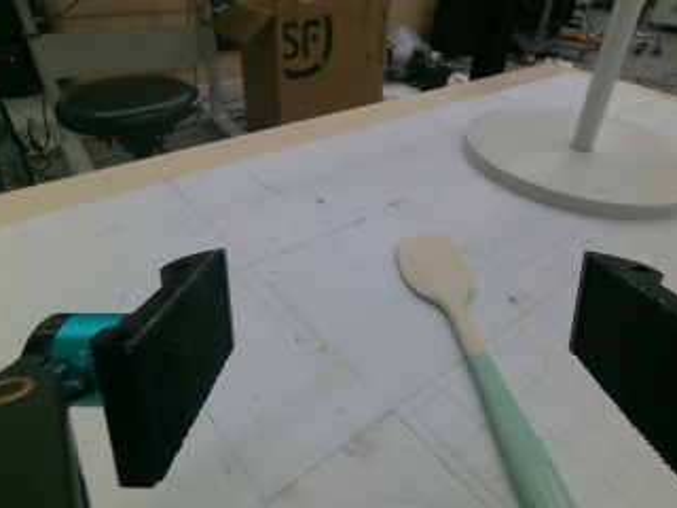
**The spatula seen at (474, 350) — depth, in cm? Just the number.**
23.0

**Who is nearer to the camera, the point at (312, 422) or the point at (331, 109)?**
point at (312, 422)

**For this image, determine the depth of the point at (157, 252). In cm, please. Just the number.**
29.1

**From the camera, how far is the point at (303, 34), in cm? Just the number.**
153.4

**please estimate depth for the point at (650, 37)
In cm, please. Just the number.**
364.1

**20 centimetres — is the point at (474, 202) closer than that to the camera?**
no

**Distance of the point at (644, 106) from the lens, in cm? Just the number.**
58.0

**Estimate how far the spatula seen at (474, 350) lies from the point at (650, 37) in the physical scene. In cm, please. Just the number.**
460.9

